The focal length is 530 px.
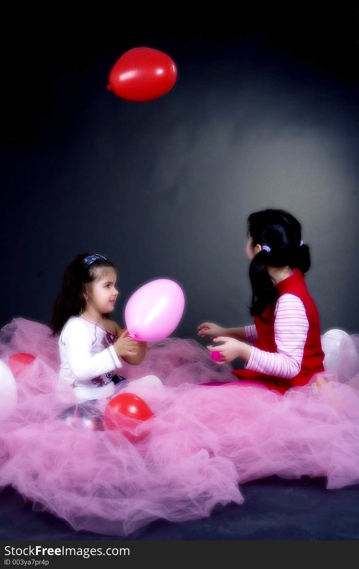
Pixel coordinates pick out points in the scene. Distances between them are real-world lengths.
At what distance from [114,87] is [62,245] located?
1.24 meters

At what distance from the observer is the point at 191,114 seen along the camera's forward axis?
11.0 ft

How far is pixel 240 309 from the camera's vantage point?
3.38m

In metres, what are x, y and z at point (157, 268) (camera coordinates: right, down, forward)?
(-0.14, -0.10, 3.37)

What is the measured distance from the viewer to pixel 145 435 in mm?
1654

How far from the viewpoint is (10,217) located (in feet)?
10.8

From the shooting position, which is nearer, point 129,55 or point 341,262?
point 129,55

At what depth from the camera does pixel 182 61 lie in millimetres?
3328

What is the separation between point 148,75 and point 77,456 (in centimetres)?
162

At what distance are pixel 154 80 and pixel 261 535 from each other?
6.11 ft

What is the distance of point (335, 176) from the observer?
3383 mm

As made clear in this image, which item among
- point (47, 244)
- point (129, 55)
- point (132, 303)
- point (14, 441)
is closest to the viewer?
point (14, 441)

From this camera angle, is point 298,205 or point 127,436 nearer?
point 127,436

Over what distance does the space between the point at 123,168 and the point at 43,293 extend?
0.93 metres

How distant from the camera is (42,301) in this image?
3309mm

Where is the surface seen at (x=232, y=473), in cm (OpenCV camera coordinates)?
(15, 52, 147)

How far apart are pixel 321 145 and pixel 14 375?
7.73 ft

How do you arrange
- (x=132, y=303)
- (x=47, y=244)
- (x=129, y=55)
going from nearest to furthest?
1. (x=132, y=303)
2. (x=129, y=55)
3. (x=47, y=244)

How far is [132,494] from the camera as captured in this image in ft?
4.64

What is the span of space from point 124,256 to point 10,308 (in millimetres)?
777

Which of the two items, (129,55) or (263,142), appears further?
(263,142)

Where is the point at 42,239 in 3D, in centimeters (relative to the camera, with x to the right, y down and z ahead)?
(-86, -28, 332)

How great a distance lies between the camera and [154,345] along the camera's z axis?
8.86ft
